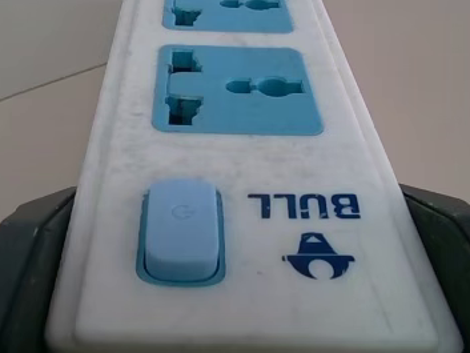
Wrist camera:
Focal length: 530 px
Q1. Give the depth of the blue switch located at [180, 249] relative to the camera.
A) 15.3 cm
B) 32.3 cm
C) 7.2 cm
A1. C)

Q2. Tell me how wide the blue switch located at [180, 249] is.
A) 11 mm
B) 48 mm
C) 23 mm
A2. A)

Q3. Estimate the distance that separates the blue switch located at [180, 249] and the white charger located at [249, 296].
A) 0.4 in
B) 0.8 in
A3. A)

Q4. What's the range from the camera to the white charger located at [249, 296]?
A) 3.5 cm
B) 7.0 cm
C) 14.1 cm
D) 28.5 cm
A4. B)

